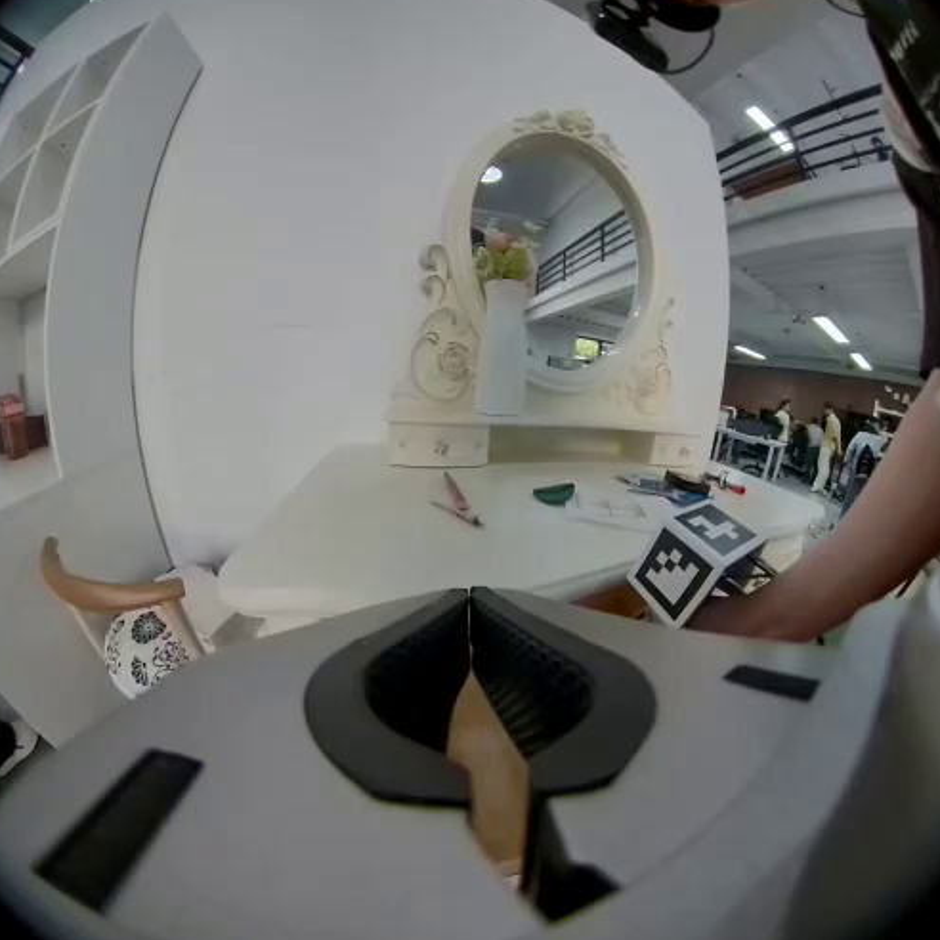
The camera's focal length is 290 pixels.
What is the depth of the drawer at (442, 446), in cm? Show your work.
Actual size ≈ 16.6 cm
Endpoints: (390, 444), (487, 448)
Size in pixels = √((487 - 390)² + (448 - 444)²) = 97 px
Depth = focal length · actual size / size in pixels = 290 · 16.6 / 97 = 49.6 cm
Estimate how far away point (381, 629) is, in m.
0.075
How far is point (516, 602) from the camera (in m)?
0.093
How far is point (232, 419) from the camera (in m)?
0.517
